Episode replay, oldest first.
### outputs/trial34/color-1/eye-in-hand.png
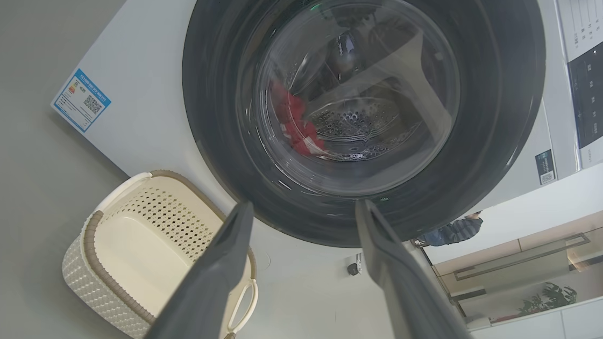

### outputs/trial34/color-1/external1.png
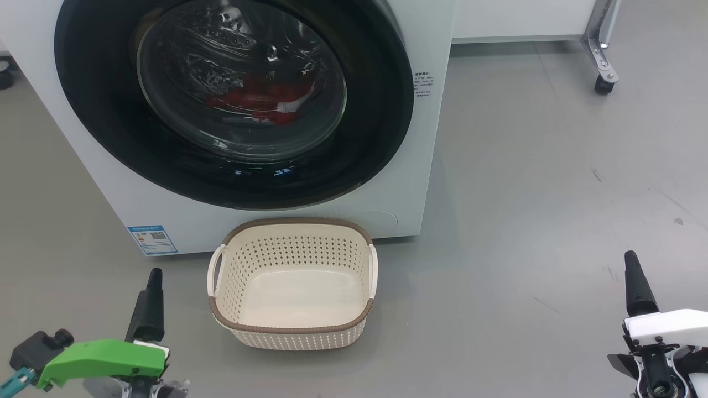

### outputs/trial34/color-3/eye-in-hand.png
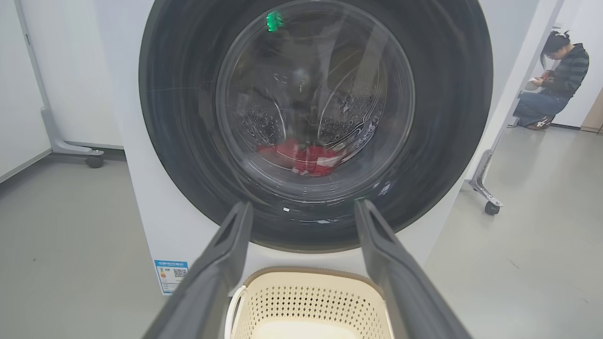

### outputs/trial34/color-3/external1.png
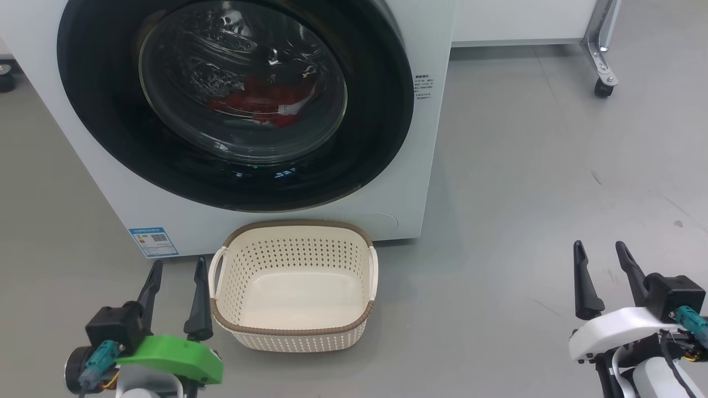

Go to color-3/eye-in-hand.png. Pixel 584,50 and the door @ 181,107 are 371 cm apart.
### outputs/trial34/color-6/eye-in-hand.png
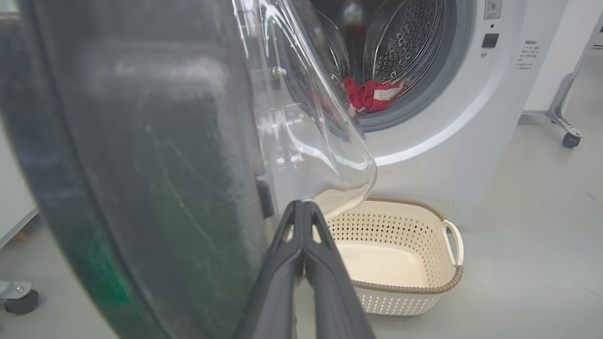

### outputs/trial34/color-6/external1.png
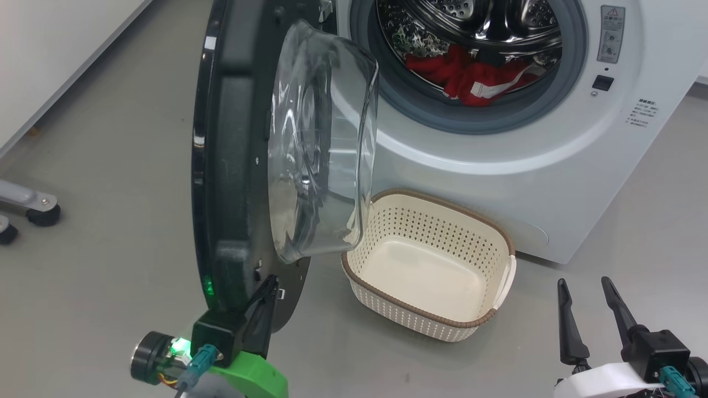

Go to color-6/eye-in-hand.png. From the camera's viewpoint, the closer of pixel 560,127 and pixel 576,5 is pixel 576,5.
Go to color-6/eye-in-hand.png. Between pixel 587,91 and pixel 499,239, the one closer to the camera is pixel 499,239.
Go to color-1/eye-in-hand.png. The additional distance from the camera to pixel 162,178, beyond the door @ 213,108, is 7 cm.
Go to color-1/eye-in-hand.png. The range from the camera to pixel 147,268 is 49 cm.
